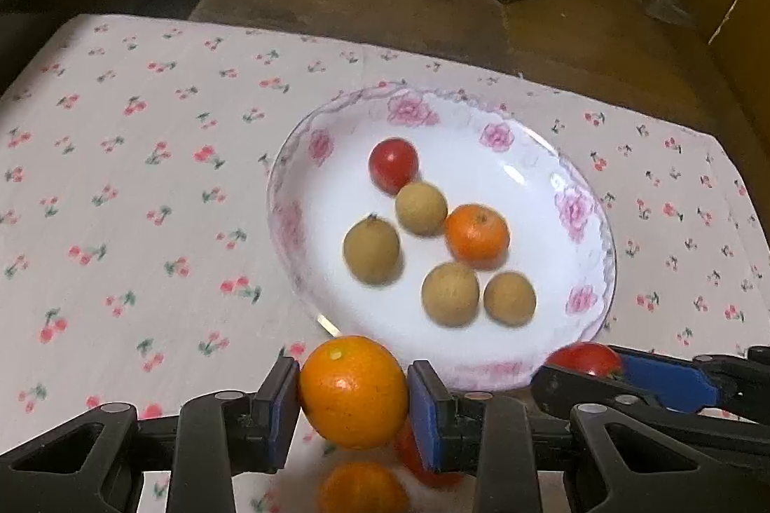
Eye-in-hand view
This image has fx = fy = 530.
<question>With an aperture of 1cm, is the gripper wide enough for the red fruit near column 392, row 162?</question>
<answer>nope</answer>
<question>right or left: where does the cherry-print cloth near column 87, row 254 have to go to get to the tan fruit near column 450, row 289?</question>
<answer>right</answer>
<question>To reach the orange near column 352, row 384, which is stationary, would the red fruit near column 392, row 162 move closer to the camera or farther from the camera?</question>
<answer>closer</answer>
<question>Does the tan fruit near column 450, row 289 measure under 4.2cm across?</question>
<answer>yep</answer>
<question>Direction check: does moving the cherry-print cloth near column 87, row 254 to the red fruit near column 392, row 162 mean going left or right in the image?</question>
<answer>right</answer>
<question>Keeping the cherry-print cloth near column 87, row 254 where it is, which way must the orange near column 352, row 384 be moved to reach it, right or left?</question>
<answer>left</answer>
